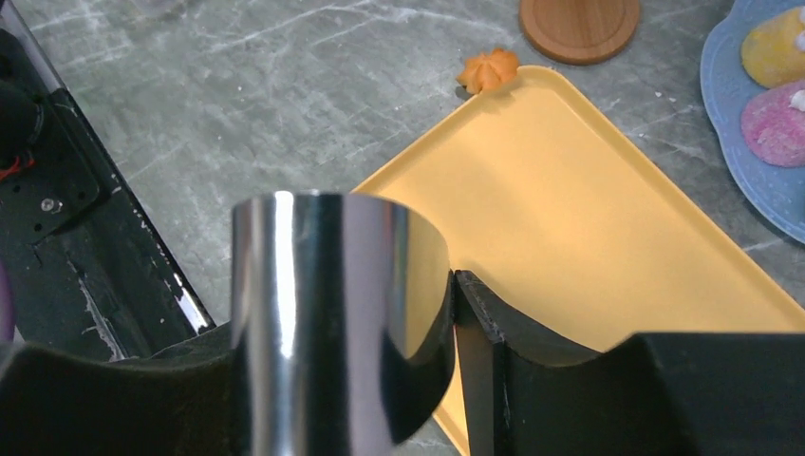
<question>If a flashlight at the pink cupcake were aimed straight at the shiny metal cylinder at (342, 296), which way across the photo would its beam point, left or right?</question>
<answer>left</answer>
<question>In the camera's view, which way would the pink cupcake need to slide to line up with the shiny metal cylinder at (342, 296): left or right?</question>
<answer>left</answer>
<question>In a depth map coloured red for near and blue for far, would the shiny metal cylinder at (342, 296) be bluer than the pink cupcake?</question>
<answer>no</answer>
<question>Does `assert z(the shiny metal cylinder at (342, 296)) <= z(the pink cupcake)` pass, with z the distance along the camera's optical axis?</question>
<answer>yes</answer>
